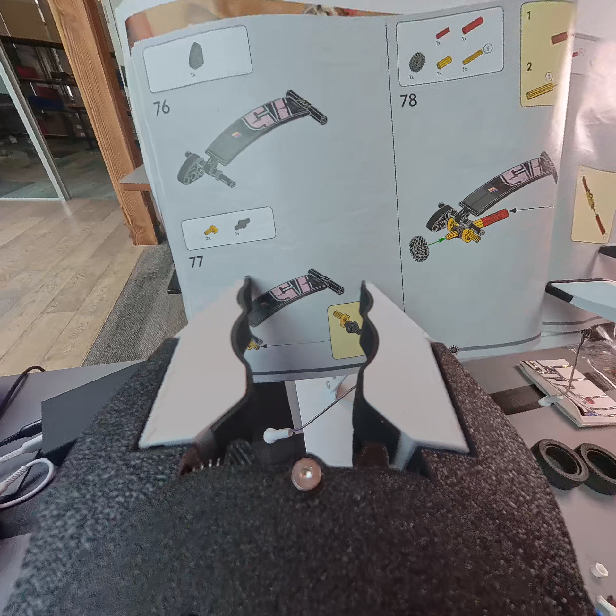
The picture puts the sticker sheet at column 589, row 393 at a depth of 35.7 centimetres.
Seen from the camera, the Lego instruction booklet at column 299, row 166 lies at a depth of 13.7 centimetres.
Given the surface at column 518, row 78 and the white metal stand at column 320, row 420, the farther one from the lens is the white metal stand at column 320, row 420.
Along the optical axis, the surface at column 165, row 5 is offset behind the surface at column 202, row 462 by 6.1 centimetres.
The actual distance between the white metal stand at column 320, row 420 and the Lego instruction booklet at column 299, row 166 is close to 26.7 centimetres.
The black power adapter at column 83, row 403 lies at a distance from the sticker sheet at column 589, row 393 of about 63.4 centimetres.
